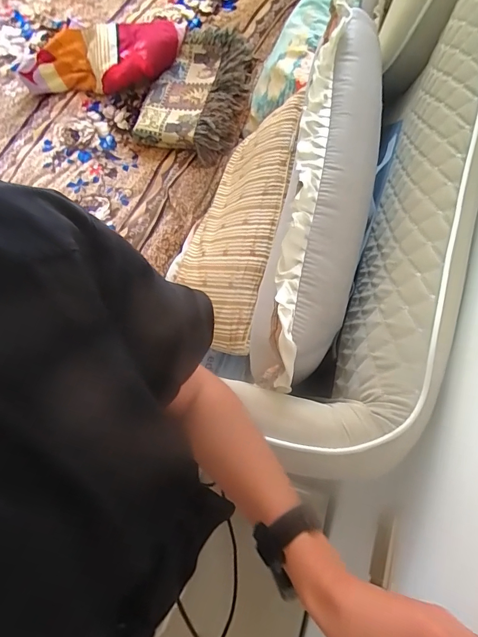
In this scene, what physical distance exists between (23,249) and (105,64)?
138.6cm

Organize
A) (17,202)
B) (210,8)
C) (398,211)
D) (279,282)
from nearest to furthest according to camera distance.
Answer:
(17,202)
(279,282)
(398,211)
(210,8)

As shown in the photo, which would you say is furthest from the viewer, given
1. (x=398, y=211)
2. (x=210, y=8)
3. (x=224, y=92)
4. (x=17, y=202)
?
(x=210, y=8)

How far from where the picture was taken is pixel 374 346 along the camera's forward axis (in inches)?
21.06

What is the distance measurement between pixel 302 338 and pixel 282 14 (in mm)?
1516

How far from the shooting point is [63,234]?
223 mm

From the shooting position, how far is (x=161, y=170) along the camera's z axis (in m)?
1.22

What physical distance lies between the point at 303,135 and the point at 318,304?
27.7 cm

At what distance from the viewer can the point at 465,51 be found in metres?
0.65

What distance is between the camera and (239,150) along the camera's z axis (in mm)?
1157

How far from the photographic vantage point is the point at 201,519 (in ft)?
1.77

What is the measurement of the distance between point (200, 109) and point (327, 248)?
0.94 m

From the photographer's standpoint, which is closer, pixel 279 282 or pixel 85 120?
pixel 279 282

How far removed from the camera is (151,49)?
131.6 cm

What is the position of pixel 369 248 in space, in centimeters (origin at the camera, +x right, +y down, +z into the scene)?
(23.1, -12.5, 69.1)

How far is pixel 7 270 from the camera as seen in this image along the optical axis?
0.20m

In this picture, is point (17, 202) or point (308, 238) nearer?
point (17, 202)

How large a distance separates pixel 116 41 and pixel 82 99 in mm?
219

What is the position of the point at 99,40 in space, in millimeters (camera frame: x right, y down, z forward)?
(-458, -915, 1288)

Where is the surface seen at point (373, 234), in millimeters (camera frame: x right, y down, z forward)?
(243, -151, 704)

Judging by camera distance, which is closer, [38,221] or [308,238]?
[38,221]

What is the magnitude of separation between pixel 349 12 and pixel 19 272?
752 mm

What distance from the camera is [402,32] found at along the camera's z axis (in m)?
0.93
